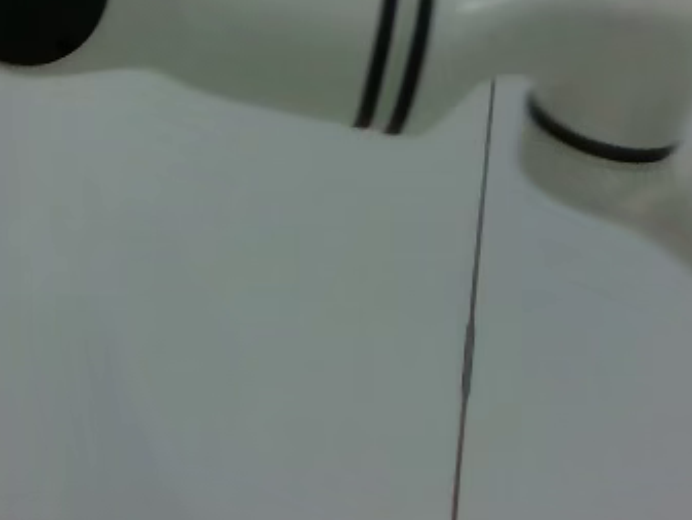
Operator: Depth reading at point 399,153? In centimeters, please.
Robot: 75.5 centimetres
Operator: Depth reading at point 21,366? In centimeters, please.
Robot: 76.2 centimetres
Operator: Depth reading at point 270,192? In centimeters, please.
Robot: 75.9 centimetres
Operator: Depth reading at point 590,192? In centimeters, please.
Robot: 46.1 centimetres
